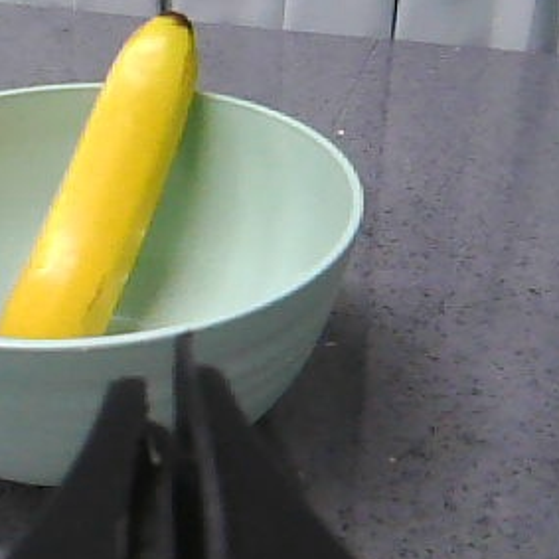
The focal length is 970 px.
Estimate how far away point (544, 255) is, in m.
0.491
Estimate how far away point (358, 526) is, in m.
0.333
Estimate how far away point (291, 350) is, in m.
0.303
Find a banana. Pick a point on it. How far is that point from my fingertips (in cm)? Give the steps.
Where the fingertips would meet: at (175, 449), depth ≈ 11.7 cm
Banana: at (70, 285), depth ≈ 36.7 cm
Forward = object depth - fingertip depth = 36.7 - 11.7 = 25.0 cm
Right of the fingertips ≈ -3.3 cm
Down from the fingertips ≈ 0.7 cm
Total distance = sqrt(forward^2 + right^2 + down^2) = sqrt(25.0^2 + (-3.3)^2 + 0.7^2) = 25.2 cm
